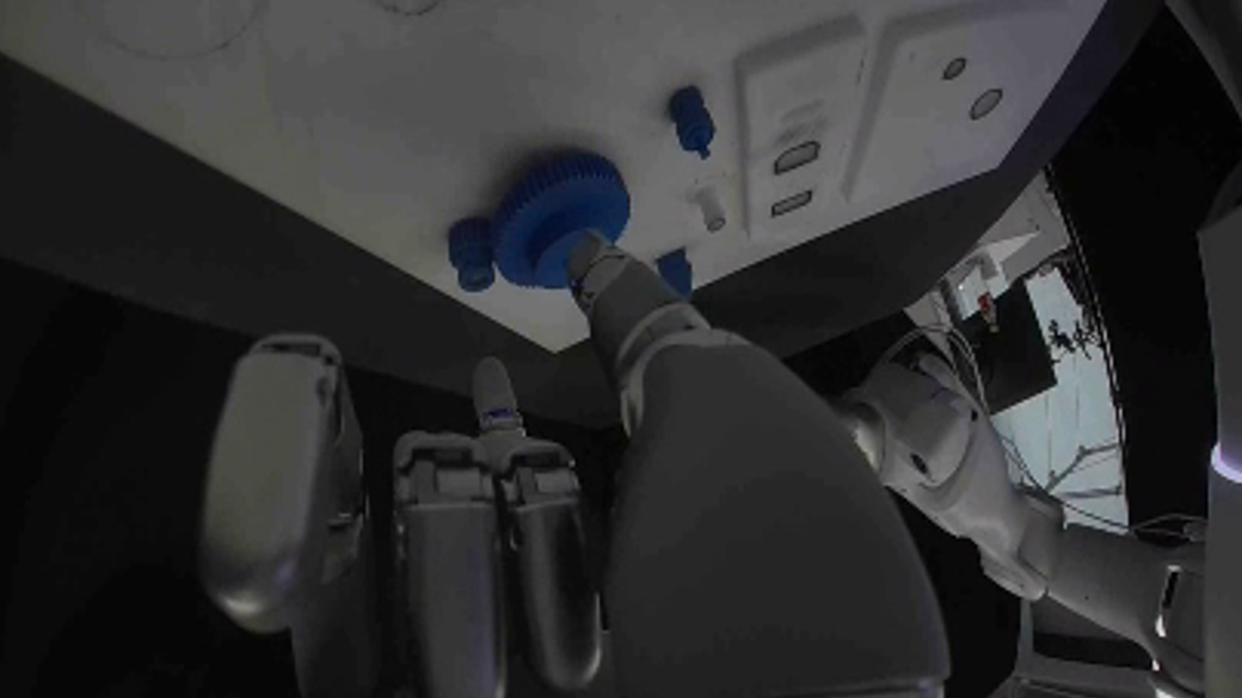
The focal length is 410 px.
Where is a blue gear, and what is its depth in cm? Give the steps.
Location: (570, 195)
Edges: (502, 270), (612, 167)
Apparent size = sqrt((612 - 502)**2 + (270 - 167)**2) = 151 px
True size ~ 5.8 cm
Depth = focal length * true size / apparent size = 410 * 5.8 / 151 = 15.7 cm
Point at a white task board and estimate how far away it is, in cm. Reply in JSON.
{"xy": [308, 41], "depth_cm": 7.5}
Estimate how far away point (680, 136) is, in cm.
13.9
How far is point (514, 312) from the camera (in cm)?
24.8
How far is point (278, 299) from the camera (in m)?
0.160
